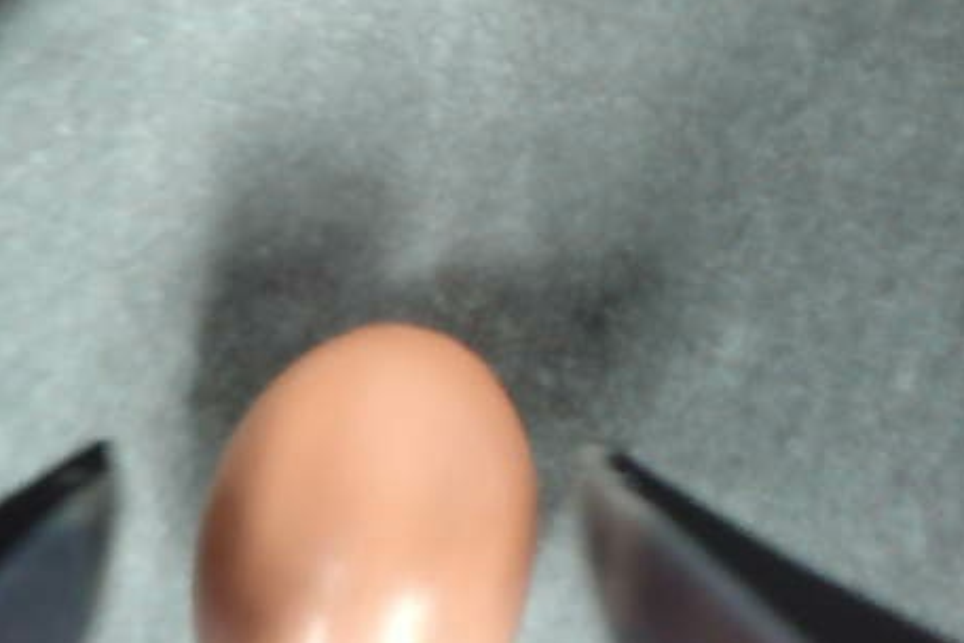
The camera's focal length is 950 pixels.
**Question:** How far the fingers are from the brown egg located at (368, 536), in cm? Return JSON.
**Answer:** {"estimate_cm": 2.4}

